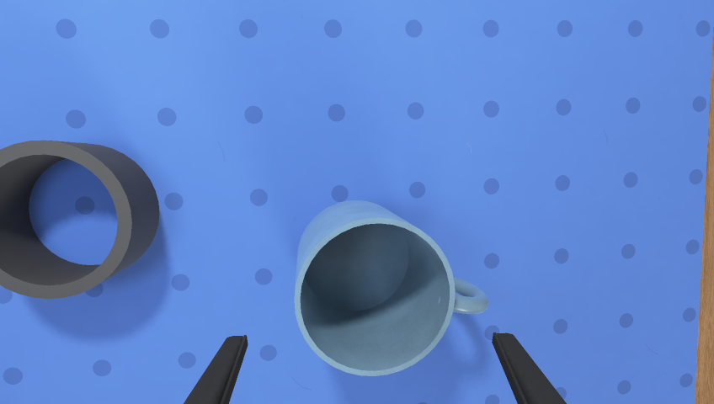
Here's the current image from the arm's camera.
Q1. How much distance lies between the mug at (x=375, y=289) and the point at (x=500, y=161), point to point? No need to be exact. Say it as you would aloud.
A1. one hundred thirty-seven millimetres

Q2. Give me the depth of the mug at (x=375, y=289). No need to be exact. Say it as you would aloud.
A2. three hundred seventeen millimetres

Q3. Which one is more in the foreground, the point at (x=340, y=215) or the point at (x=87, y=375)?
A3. the point at (x=340, y=215)

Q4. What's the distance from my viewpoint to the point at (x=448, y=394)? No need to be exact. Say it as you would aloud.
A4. three hundred thirty-seven millimetres

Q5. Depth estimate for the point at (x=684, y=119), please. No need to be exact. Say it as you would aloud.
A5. three hundred thirty-eight millimetres

